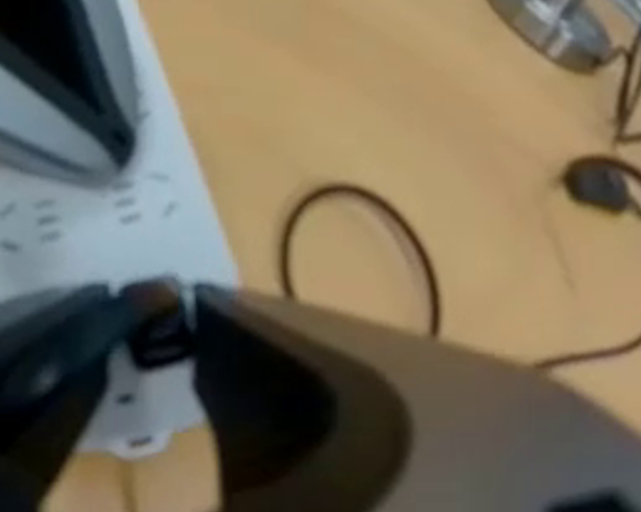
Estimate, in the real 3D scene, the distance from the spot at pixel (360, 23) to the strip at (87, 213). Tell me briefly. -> approx 22.8 cm
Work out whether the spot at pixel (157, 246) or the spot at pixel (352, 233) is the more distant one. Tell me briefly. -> The spot at pixel (352, 233), I'd say.
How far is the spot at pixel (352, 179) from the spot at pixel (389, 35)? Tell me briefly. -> About 13.2 cm.
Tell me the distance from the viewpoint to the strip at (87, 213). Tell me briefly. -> Around 10.8 cm.
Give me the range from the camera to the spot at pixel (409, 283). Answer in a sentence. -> The depth is 18.4 cm.
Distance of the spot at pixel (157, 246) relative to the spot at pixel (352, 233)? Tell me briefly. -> 9.1 cm or so.
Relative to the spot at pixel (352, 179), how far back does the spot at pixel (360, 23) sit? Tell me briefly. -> Roughly 5.1 cm.
